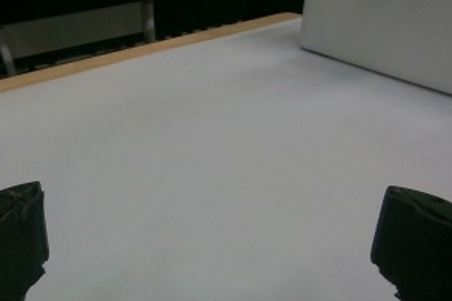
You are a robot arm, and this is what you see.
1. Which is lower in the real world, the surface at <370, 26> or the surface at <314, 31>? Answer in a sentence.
The one that's lower is the surface at <314, 31>.
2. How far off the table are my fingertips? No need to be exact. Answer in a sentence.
The fingertips are 8 centimeters off the table.
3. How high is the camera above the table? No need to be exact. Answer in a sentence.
The camera is 16 centimeters above the table.
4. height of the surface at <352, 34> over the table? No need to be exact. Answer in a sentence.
Relative to the table, the height of the surface at <352, 34> is 4 centimeters.
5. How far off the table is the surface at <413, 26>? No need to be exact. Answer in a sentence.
Measured up from the table, the surface at <413, 26> is at 6 centimeters.
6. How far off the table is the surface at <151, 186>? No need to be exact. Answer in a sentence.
The surface at <151, 186> is 0 centimeters above the table.
